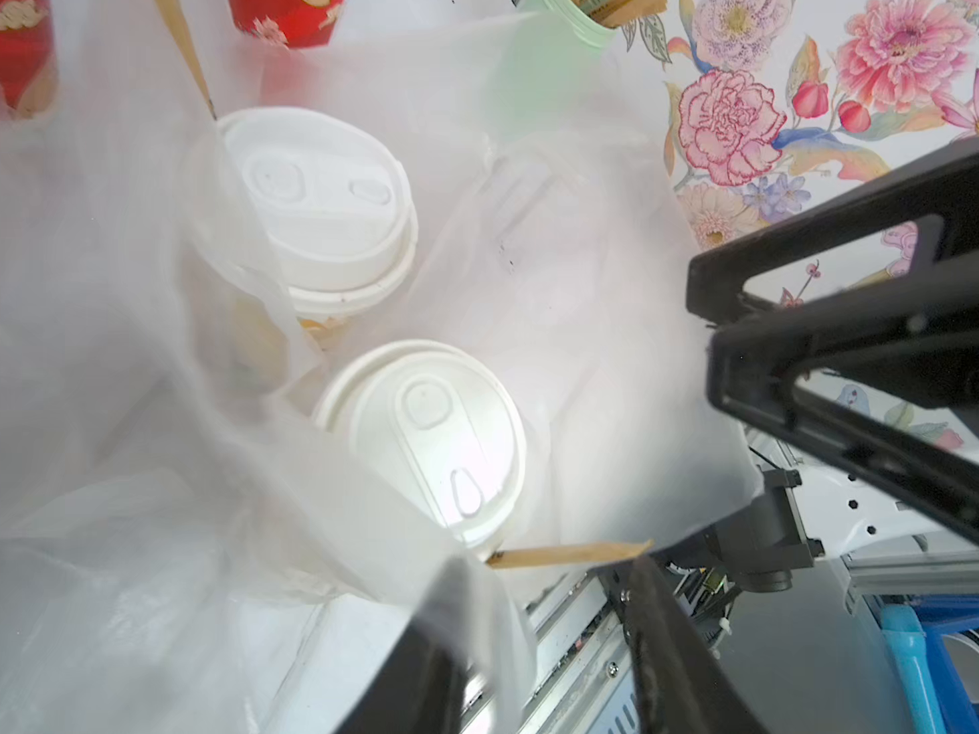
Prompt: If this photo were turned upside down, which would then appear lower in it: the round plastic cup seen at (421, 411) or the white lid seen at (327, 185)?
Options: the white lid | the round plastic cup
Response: the white lid

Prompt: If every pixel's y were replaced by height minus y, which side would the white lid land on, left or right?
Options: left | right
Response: left

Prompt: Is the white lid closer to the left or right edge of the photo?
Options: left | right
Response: left

